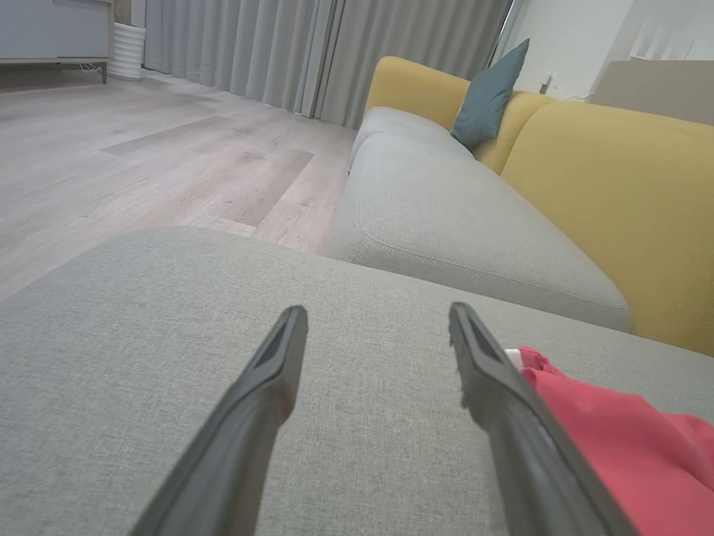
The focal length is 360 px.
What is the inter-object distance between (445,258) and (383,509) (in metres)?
0.452

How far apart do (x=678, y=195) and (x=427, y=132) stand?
1300 mm

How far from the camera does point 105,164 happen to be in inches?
54.22

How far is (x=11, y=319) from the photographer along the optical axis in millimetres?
248

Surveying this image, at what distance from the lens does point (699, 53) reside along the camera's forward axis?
134.1 cm

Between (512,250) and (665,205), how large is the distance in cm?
34.1

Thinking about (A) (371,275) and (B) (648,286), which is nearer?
(A) (371,275)

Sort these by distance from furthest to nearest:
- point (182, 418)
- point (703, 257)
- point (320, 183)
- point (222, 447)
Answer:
point (320, 183) > point (703, 257) > point (182, 418) > point (222, 447)

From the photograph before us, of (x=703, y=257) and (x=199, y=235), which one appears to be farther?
(x=703, y=257)

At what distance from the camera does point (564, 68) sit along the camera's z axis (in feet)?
6.126

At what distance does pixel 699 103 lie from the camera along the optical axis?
39.92 inches

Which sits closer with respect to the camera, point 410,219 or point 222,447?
point 222,447

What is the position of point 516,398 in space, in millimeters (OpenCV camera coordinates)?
(32, 26, 71)

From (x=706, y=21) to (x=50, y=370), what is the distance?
220.0 cm

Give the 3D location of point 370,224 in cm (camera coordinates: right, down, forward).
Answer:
(2.5, -7.4, 62.8)

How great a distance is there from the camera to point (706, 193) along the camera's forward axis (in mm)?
596

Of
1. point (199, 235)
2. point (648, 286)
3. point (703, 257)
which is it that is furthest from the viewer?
point (648, 286)

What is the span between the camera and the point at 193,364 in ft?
0.773

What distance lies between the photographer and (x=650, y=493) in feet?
0.634

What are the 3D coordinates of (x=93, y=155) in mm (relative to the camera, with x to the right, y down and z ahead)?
(-995, -423, 1415)

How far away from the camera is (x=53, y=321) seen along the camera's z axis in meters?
0.250

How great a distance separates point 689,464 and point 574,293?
43.0 centimetres

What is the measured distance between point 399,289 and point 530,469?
332 millimetres
